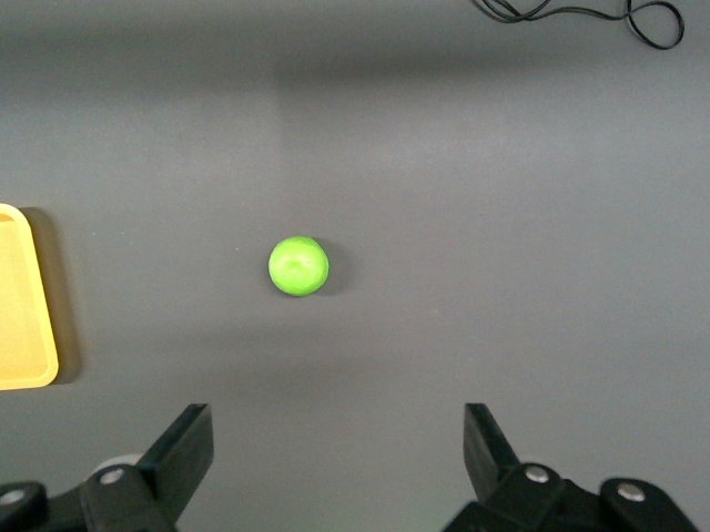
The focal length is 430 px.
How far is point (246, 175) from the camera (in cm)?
58.7
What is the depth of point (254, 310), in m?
0.62
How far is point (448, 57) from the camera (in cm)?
55.5
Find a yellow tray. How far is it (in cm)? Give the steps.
Pixel: (28, 349)
Opposite edges: (28, 225), (28, 387)
Size in the image = 387 - 225 = 162 px
Actual size: about 23.7 cm
Distance = focal length * actual size / size in the image = 430 * 23.7 / 162 = 62.9 cm
